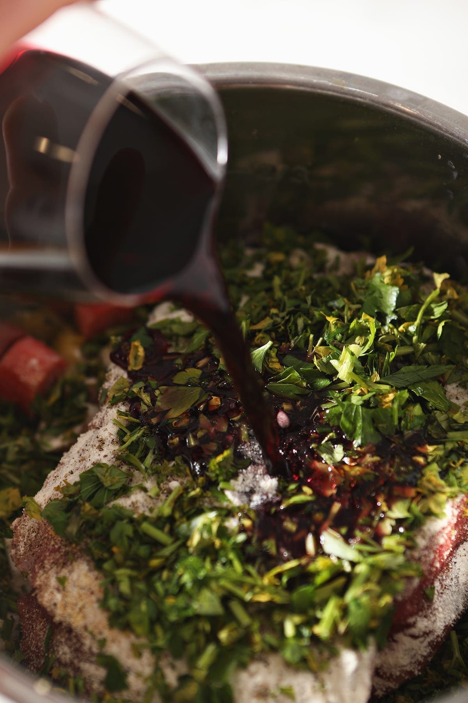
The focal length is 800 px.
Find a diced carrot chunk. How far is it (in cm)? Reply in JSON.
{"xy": [100, 317], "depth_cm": 28.4}
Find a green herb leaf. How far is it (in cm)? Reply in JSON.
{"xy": [414, 375], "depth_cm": 22.2}
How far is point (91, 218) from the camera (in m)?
0.175
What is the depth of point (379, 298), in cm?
23.8
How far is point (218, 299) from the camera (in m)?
0.185
